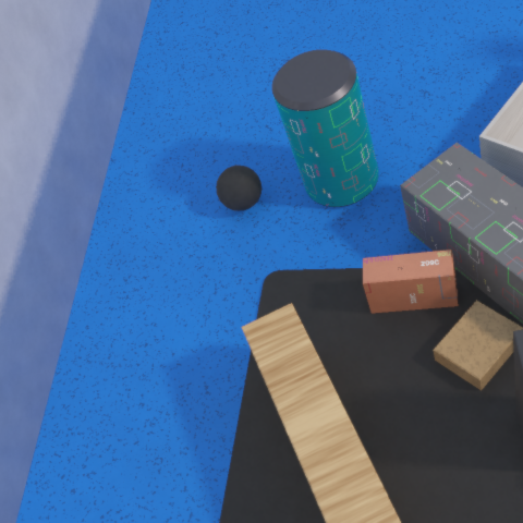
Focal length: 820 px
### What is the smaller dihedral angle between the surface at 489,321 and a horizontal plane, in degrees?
0°

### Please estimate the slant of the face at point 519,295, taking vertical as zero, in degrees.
0°

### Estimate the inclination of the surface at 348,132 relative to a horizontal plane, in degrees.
90°

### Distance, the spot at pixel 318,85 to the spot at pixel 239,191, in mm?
126 mm

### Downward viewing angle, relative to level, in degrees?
51°

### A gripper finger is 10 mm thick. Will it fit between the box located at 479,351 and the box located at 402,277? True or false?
True

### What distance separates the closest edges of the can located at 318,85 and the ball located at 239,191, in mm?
35 mm

